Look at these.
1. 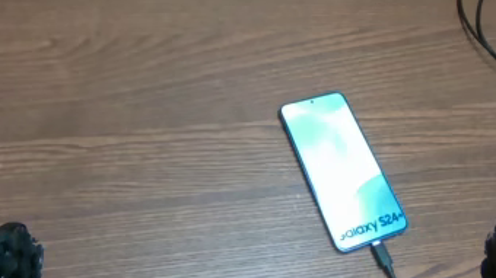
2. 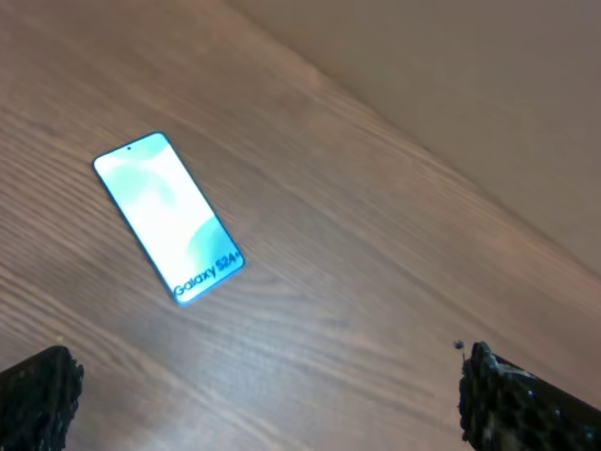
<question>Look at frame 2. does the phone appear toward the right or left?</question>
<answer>Left</answer>
